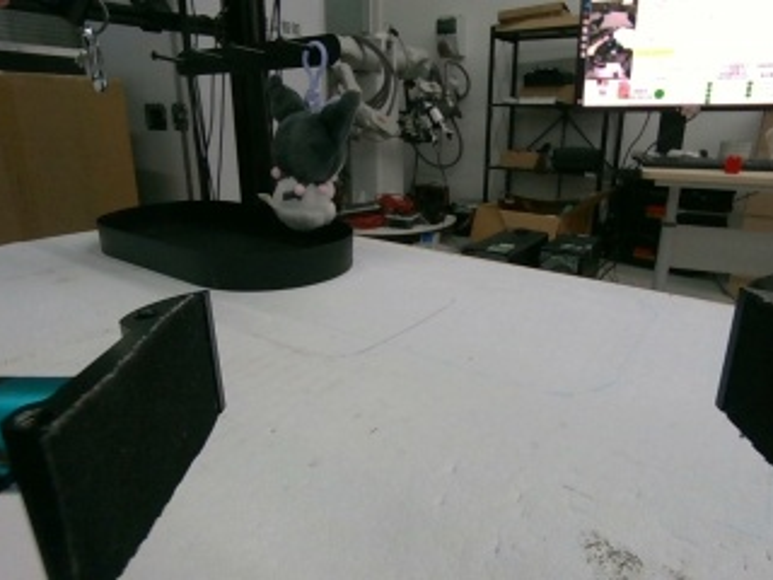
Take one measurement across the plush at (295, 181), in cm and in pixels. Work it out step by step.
True size ≈ 10.3 cm
Edge pixels: (286, 224), (310, 110)
Size in the image = √((310 - 286)² + (224 - 110)²) = 116 px
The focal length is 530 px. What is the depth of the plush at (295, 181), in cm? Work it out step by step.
Depth = focal length × true size / size in the image = 530 × 10.3 / 116 = 47.1 cm
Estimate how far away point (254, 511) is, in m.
0.186
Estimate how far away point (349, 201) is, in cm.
321.7
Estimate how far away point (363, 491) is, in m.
0.196
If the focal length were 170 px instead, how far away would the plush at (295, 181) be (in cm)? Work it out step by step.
Depth = focal length × true size / size in the image = 170 × 10.3 / 116 = 15.1 cm
